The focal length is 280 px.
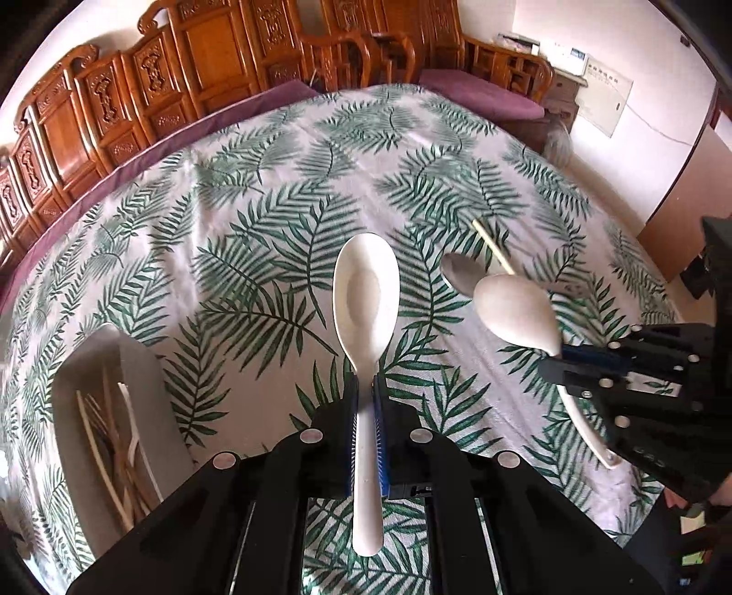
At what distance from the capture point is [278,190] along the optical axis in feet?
0.944

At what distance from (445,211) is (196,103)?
1.076 metres

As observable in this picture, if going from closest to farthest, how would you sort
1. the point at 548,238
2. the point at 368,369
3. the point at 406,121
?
1. the point at 368,369
2. the point at 548,238
3. the point at 406,121

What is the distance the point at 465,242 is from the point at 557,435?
0.186m

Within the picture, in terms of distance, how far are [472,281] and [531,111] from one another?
1.010m

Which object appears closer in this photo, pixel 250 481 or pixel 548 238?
pixel 250 481

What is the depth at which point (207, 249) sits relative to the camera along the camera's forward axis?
246mm

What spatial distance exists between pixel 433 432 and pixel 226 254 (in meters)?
0.241

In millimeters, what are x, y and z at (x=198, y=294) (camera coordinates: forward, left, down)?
(223, 151, -15)

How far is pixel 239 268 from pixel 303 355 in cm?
10.7

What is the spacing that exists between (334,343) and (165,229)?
0.870 feet

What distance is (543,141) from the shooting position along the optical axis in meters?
0.874

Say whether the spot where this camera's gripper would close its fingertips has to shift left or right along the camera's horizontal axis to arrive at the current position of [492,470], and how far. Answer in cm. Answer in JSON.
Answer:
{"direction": "right", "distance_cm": 3.6}

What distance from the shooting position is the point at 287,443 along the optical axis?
0.076 metres

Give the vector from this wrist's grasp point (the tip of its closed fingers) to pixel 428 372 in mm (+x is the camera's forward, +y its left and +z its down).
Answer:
(58, -44, 8)

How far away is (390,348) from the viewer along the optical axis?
19.9 cm

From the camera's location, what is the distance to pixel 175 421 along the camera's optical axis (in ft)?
0.553

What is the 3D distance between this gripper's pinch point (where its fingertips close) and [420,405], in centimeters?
6.7

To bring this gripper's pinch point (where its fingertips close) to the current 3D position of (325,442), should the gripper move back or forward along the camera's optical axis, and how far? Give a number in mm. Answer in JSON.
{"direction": "back", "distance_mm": 52}

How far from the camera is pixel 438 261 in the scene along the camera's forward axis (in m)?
0.235

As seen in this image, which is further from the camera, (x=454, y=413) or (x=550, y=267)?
(x=550, y=267)

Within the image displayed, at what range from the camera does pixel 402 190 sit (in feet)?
0.921

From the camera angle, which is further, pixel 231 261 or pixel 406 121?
pixel 406 121

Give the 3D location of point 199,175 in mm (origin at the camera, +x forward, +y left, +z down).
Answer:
(316, 237, -195)

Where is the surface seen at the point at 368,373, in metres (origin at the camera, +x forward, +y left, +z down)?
(0.127, -0.002, 0.028)

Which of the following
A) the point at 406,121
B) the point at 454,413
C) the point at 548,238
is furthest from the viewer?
the point at 406,121

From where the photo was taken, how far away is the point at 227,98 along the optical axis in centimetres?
74.1
